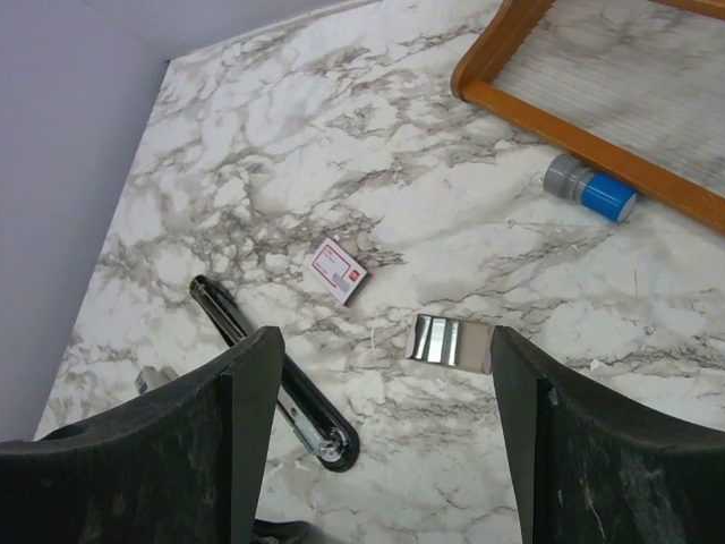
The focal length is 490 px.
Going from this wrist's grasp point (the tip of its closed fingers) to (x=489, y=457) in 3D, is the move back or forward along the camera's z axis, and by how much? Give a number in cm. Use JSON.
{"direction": "forward", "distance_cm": 20.9}

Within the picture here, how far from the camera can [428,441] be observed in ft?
1.280

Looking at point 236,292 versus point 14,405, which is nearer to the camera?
point 236,292

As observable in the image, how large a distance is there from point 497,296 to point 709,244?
0.506 feet

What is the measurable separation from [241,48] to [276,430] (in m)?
0.551

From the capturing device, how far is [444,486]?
1.218ft

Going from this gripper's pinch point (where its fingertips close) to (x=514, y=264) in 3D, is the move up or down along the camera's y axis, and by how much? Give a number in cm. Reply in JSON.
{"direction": "up", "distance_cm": 2.6}

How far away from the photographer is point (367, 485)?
40.9 centimetres

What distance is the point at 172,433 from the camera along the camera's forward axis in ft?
0.266

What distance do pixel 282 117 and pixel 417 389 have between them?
0.392 metres

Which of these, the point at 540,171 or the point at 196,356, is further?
the point at 196,356

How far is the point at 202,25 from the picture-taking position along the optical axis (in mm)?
765

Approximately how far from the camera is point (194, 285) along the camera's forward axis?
57.8 cm

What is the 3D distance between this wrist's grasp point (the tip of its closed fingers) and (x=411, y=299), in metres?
0.292

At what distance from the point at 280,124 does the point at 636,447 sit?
0.623m

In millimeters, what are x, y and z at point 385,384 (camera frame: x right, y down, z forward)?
(21, 98, 428)

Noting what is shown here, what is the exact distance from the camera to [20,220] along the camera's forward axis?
73.8cm

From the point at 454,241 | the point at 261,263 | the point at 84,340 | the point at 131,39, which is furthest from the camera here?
the point at 131,39

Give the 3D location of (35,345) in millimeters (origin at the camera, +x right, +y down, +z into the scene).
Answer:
(-478, 108, 760)

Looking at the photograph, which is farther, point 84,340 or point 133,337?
point 84,340

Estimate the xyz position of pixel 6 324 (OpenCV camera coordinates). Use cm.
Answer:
(-49.9, 7.4, 73.2)

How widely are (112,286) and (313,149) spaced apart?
1.230ft

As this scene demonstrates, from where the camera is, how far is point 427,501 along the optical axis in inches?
14.79

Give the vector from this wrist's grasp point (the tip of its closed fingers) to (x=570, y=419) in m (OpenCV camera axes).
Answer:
(0.025, 0.004, -0.073)

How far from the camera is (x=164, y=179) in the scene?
743 mm

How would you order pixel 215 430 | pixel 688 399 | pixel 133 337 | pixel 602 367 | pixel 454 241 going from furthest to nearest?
pixel 133 337 → pixel 454 241 → pixel 602 367 → pixel 688 399 → pixel 215 430

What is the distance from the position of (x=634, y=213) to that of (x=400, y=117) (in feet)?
0.854
